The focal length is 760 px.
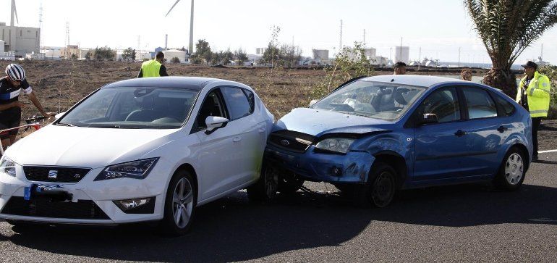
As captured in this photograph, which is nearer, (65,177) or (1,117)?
(65,177)

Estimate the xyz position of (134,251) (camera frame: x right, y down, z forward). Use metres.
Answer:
(-1.25, 1.05, 6.64)

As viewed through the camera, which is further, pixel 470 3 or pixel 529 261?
pixel 470 3

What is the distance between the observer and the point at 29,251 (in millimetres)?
6520

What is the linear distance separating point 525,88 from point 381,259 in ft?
29.0

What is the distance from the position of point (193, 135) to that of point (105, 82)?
114 feet

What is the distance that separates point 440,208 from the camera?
30.7 feet

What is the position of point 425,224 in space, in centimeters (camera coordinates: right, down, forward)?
(161, 102, 834)

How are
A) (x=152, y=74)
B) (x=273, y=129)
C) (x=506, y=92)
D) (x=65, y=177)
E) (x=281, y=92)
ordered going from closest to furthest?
1. (x=65, y=177)
2. (x=273, y=129)
3. (x=152, y=74)
4. (x=506, y=92)
5. (x=281, y=92)

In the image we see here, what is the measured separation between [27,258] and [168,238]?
1366 millimetres

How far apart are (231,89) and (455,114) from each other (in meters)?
3.09

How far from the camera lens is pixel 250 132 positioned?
8.95 metres

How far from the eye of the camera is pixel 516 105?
1111 centimetres

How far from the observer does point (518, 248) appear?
732 centimetres

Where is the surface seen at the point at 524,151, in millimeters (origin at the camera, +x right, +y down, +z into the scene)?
(3553, 292, 10977)

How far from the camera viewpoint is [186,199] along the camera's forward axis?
740 cm

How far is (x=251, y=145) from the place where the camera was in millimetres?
8922

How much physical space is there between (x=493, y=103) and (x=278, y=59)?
10.3 m

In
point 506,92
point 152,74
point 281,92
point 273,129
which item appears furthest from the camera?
point 281,92

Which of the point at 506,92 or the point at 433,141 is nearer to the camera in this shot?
the point at 433,141

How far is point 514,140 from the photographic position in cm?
1076

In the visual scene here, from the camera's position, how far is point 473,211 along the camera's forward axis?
9164 mm

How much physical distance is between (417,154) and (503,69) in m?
15.2
